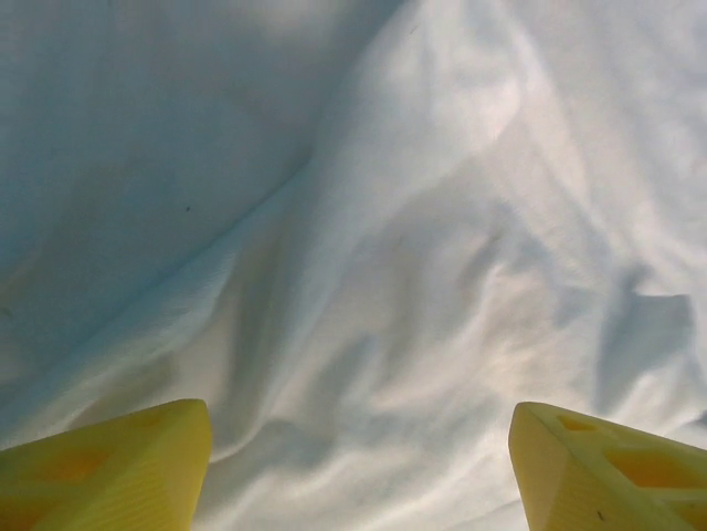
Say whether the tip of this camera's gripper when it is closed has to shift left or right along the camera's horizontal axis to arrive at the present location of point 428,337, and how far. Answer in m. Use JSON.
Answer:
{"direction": "right", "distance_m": 0.024}

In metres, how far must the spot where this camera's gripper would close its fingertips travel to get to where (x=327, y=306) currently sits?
0.042

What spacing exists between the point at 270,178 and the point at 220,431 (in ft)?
0.230

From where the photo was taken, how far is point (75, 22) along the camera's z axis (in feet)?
0.306

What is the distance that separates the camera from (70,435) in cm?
7.4

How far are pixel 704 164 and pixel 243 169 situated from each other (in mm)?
226

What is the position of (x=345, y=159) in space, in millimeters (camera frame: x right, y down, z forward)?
(-2, -30, 125)

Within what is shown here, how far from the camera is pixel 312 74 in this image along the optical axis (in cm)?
11.8

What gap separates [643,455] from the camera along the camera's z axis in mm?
70

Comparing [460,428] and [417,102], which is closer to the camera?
[417,102]

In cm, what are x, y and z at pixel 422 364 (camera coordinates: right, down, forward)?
(2.3, 3.4, 14.5)

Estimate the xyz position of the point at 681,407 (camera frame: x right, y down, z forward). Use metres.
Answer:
(0.169, 0.074, 0.220)

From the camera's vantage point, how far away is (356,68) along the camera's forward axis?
124 millimetres

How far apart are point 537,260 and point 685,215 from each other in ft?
0.340

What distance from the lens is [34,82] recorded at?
9.1 centimetres

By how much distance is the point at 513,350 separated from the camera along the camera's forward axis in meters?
0.163

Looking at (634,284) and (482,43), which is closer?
(482,43)

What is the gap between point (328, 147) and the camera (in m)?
0.122

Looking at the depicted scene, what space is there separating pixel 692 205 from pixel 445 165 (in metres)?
0.152

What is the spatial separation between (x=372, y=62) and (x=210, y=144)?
0.054 meters

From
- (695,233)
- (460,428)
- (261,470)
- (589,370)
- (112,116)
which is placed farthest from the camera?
(695,233)

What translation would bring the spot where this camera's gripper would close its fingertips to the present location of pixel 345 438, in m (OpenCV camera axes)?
(-0.004, 0.020, 0.041)

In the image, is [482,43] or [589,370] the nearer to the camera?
[482,43]

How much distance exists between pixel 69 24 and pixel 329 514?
0.148 m

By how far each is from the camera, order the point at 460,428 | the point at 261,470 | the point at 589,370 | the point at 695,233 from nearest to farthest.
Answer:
1. the point at 261,470
2. the point at 460,428
3. the point at 589,370
4. the point at 695,233

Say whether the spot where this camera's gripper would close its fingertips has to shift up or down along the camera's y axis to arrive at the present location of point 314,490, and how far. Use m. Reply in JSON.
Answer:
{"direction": "down", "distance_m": 0.035}

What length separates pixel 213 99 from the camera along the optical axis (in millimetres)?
107
